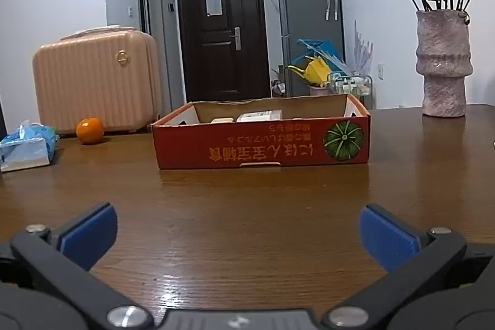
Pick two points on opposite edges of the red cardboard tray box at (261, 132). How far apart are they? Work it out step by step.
Physical size ≈ 32.7 cm
Edges: (152, 137), (370, 128)
Apparent size = √((370 - 152)² + (137 - 128)²) = 218 px
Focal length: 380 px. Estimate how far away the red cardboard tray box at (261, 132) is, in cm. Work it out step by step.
Depth = focal length · physical size / apparent size = 380 · 32.7 / 218 = 57.0 cm
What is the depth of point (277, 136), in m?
0.544
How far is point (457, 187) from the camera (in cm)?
40.9
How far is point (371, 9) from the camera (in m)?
2.194
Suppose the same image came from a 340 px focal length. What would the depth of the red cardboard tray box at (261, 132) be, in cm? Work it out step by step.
Depth = focal length · physical size / apparent size = 340 · 32.7 / 218 = 51.0 cm
